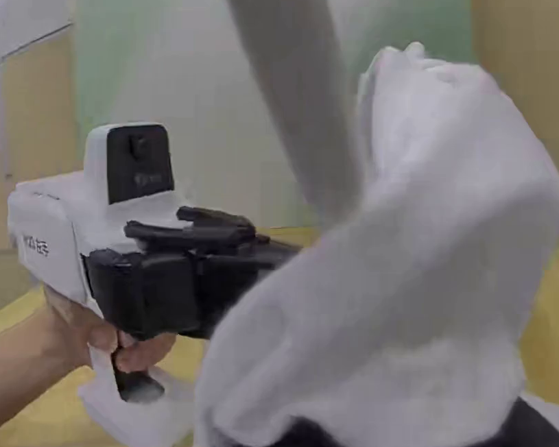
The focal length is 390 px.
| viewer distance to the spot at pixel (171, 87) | 99 centimeters |
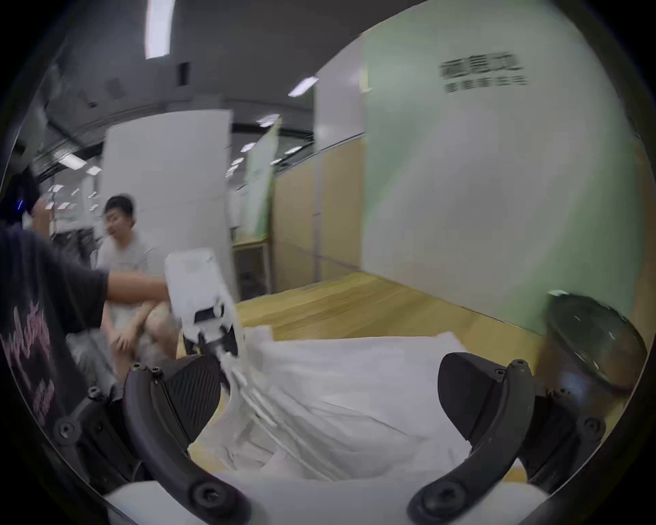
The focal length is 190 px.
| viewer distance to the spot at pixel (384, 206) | 75 centimeters |
